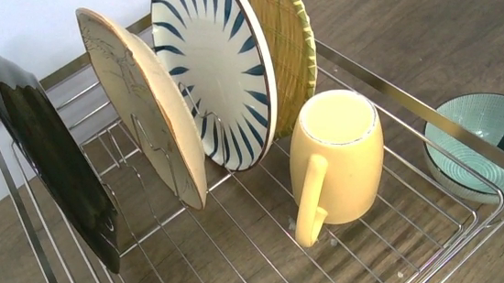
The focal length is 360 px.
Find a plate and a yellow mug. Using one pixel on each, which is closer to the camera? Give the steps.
Plate: pixel (125, 76), depth ≈ 35.3 cm
Yellow mug: pixel (336, 140), depth ≈ 25.6 cm
Depths: 25.6 < 35.3
Closer to the camera: yellow mug
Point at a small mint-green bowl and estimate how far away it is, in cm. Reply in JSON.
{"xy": [486, 114], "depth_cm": 34.5}
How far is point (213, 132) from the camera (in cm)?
40.1
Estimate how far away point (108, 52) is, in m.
0.340
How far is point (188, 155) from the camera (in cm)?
26.1
